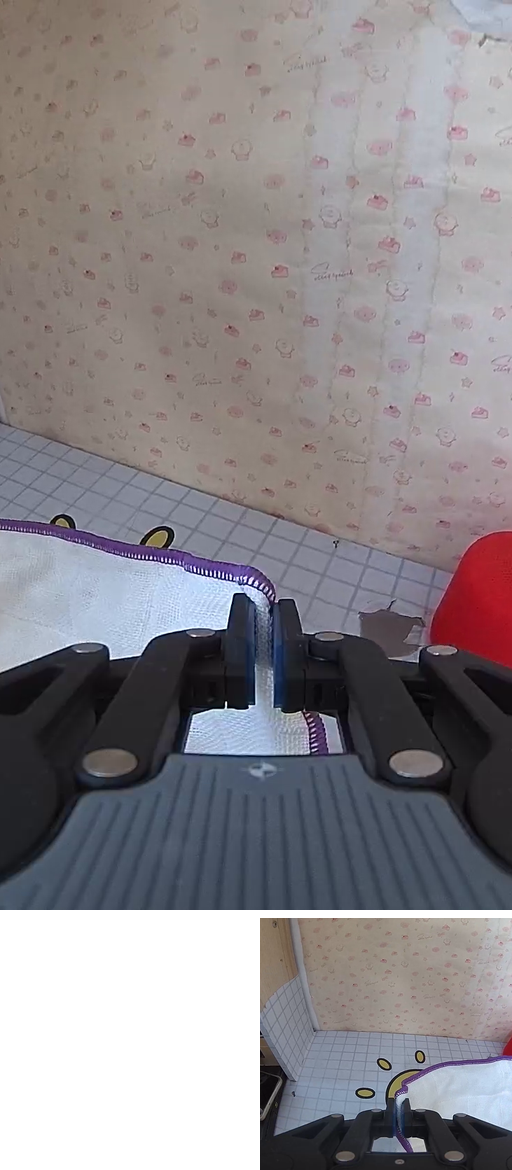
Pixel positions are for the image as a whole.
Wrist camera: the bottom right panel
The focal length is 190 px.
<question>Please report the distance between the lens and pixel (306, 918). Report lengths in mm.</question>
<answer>around 223 millimetres</answer>
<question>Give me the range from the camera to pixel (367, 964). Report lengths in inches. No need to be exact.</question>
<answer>around 11 inches</answer>
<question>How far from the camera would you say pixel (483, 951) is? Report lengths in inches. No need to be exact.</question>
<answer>around 10 inches</answer>
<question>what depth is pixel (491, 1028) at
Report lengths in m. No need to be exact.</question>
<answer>around 0.38 metres</answer>
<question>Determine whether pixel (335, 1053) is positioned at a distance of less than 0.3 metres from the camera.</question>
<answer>no</answer>
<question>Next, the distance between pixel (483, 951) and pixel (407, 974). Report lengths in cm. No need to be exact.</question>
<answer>around 14 centimetres</answer>
